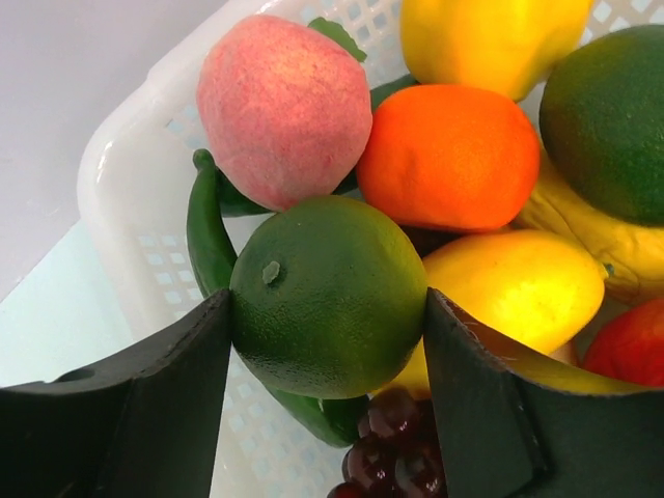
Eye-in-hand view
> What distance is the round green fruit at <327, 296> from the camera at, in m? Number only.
0.119
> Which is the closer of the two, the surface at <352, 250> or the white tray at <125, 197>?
surface at <352, 250>
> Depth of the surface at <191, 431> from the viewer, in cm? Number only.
9.5
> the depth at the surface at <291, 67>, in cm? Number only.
13.5
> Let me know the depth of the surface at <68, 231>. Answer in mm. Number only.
291
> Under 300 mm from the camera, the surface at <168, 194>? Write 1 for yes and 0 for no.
1
